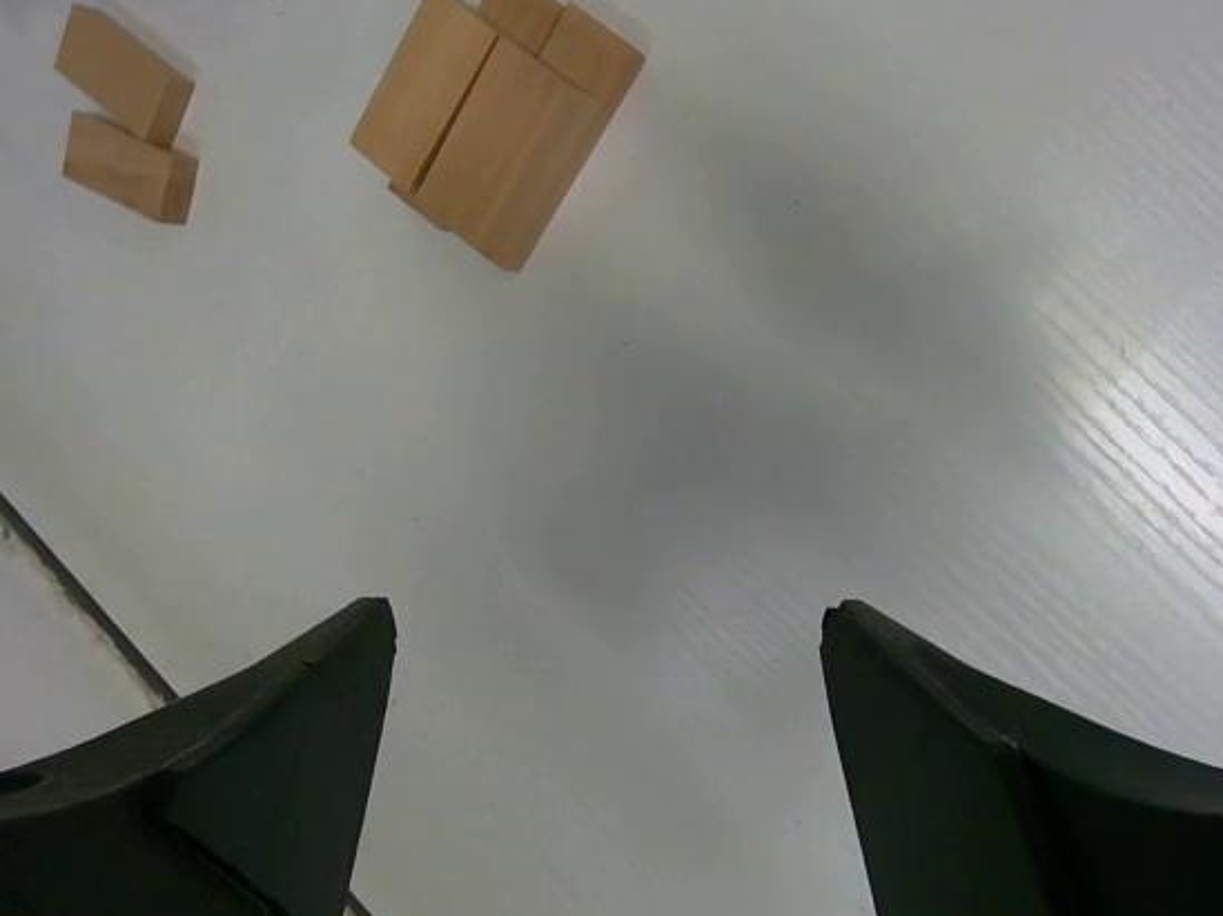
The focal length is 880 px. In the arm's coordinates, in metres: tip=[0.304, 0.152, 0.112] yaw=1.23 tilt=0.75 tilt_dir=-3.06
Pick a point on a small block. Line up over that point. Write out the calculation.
Small block: at (439, 56)
Where the gripper would land: (762, 489)
Offset right in the image ≈ -0.084 m
Offset up in the image ≈ 0.123 m
Image right, in the arm's axes = (cos(yaw), sin(yaw)) = (cos(1.23), sin(1.23)) = (0.334, 0.942)
Image up, in the arm's axes = (-sin(yaw), cos(yaw)) = (-0.942, 0.334)
Move = offset right · image right + offset up · image up = -0.084 · (0.334, 0.942) + 0.123 · (-0.942, 0.334) = (-0.144, -0.038) m
Target = tip + move = (0.304, 0.152) + (-0.144, -0.038) = (0.160, 0.114) m
Length of the move = √((-0.144)² + (-0.038)²) = 0.149 m
Already lined up (within 0.02 m)? 0.149 ≥ 0.02, so no
